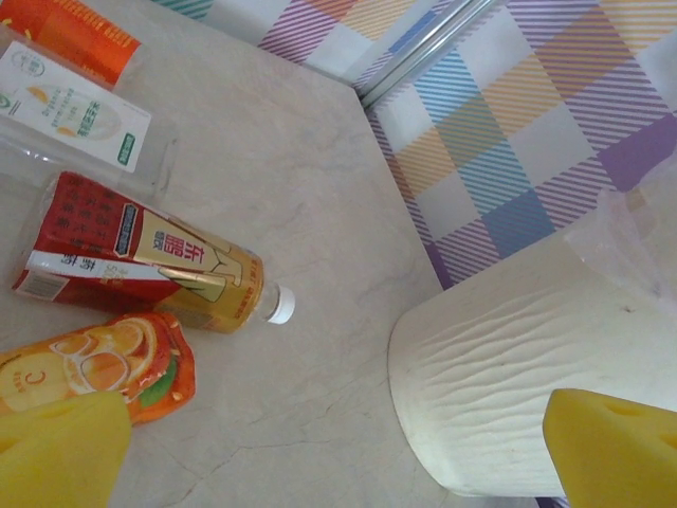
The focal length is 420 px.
**Question:** I'd like to know the vertical offset, gripper frame, from my fingers' line to the orange pack located at x=67, y=26.
**Answer:** up: 89 mm

**Question:** Give the lateral move that would center the gripper on the orange pack located at x=67, y=26.
**Answer:** left: 183 mm

**Question:** At what distance from the camera does the orange pack located at x=67, y=26 appear?
**Answer:** approx. 283 mm

